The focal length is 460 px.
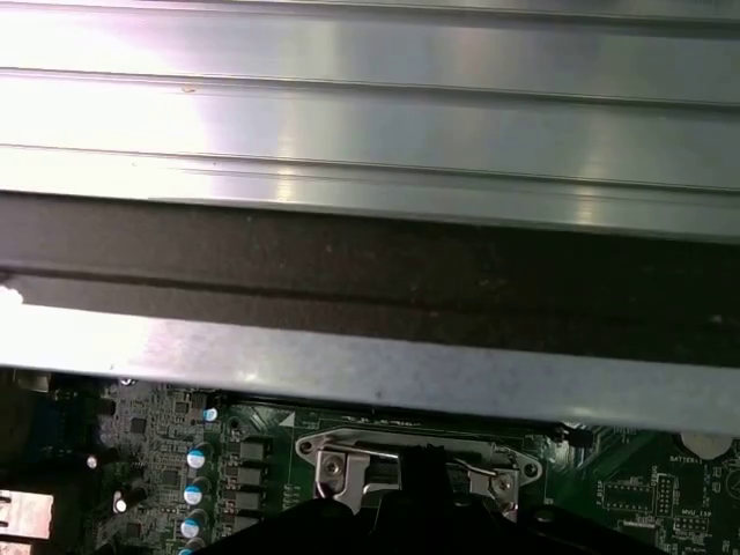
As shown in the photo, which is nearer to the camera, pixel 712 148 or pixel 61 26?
pixel 712 148

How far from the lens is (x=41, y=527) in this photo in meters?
0.171

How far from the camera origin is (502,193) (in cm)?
22.6

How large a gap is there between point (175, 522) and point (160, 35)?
23.2cm

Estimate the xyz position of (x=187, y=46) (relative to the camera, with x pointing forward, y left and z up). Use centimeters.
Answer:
(22.7, 9.0, 12.0)

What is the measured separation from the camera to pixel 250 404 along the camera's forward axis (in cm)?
19.1

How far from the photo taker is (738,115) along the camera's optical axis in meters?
0.209

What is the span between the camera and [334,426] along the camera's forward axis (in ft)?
0.635

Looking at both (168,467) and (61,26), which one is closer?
(168,467)

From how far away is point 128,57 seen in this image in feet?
0.751

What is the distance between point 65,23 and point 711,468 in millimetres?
364

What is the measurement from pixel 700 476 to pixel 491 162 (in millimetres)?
160

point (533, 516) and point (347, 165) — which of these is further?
point (347, 165)

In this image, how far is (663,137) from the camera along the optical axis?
0.211 meters

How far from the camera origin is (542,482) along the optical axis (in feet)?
0.618

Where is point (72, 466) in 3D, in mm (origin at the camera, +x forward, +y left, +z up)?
(192, 125, -76)

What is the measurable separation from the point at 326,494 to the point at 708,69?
256 millimetres

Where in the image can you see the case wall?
(370, 290)
